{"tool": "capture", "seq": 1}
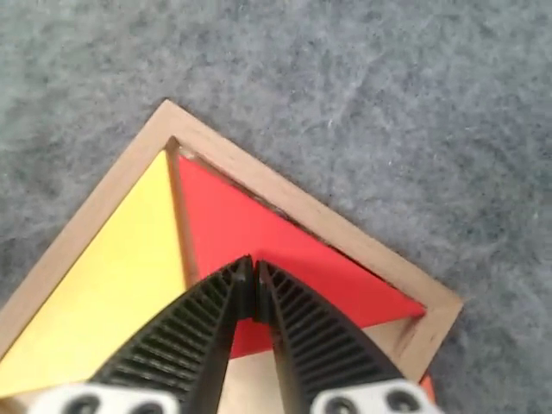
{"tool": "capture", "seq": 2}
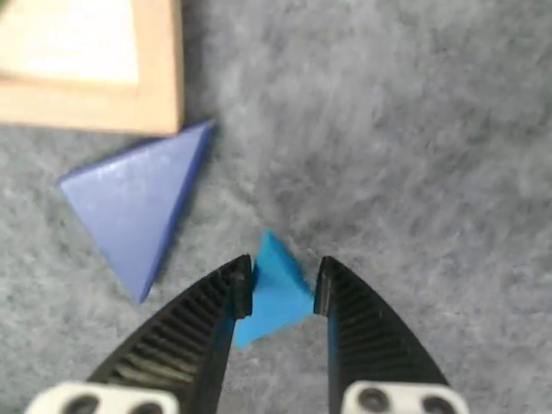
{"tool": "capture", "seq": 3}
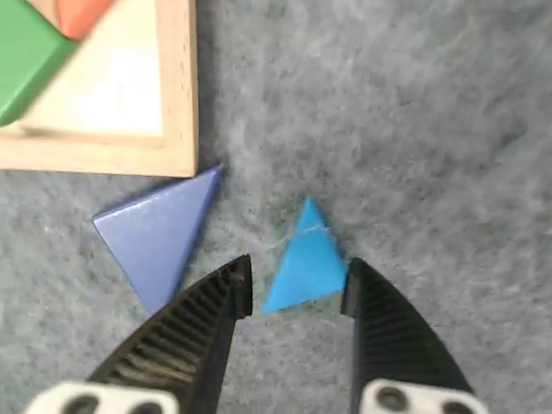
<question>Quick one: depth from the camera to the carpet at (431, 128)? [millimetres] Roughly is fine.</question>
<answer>122</answer>
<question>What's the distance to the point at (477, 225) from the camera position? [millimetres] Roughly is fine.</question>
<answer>133</answer>
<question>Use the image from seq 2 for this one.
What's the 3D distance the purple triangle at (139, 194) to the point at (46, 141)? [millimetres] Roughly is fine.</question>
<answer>31</answer>
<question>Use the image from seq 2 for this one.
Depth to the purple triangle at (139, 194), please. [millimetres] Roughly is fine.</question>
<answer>109</answer>
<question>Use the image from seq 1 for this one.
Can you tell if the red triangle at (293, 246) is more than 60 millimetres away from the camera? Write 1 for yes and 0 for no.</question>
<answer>1</answer>
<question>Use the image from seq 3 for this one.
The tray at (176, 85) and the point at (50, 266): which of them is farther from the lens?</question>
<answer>point at (50, 266)</answer>
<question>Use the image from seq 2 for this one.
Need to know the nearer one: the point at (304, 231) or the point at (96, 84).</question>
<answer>point at (96, 84)</answer>
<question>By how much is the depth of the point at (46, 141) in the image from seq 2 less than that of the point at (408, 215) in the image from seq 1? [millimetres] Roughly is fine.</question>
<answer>27</answer>
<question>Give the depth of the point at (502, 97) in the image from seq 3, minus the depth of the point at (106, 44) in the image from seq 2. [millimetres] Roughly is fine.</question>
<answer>21</answer>
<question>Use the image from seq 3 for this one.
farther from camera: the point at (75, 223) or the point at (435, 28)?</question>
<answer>point at (75, 223)</answer>
